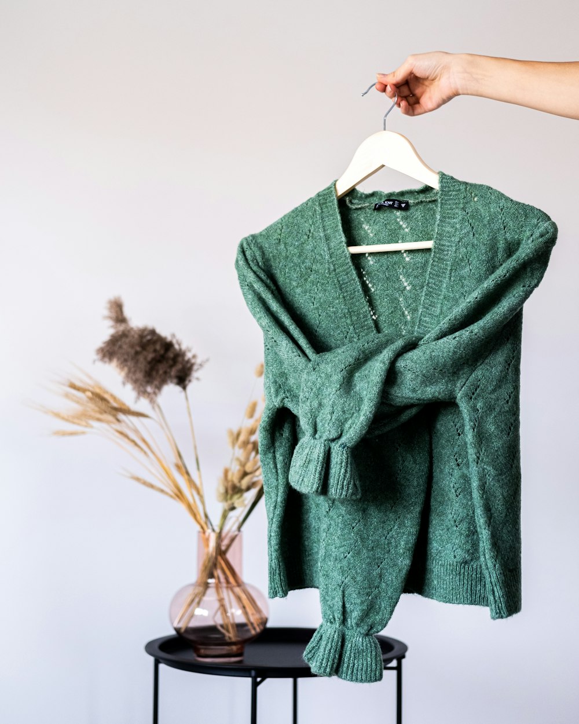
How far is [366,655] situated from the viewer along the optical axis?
1.15 metres

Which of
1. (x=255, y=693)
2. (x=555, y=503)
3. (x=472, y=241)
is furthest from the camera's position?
(x=555, y=503)

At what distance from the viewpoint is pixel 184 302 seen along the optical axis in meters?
2.29

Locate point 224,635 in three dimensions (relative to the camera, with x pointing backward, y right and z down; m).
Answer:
(-1.79, -0.15, 0.62)

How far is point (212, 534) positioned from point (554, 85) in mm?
1188

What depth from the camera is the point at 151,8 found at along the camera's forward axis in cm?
233

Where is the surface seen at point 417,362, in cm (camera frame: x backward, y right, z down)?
(-110, 18, 0)

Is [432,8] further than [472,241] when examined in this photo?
Yes

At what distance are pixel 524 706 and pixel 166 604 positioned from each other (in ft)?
3.39

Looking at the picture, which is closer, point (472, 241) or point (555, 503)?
point (472, 241)

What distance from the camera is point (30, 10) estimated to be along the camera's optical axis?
2305mm

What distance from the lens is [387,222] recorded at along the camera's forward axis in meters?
1.27

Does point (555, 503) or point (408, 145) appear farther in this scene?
point (555, 503)

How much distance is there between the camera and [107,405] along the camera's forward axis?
6.07 ft

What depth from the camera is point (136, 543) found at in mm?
2246

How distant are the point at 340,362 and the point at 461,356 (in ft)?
0.55

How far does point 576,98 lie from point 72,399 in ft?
4.10

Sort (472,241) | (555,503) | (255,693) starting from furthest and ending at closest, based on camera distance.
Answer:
(555,503)
(255,693)
(472,241)

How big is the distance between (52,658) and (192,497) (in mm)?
737

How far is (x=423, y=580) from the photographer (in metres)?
1.21

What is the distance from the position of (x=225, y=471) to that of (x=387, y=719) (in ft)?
3.10

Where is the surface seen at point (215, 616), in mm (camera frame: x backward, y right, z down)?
(-1803, -168, 578)

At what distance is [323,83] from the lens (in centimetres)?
231
